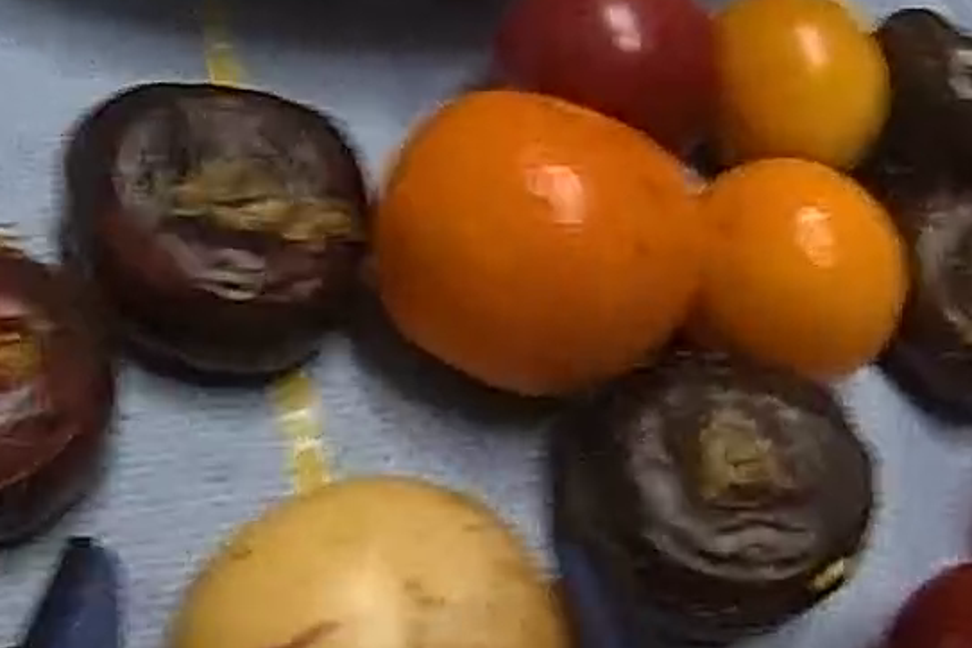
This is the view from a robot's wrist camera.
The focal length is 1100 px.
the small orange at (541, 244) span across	4 centimetres
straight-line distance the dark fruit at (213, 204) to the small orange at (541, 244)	4 centimetres
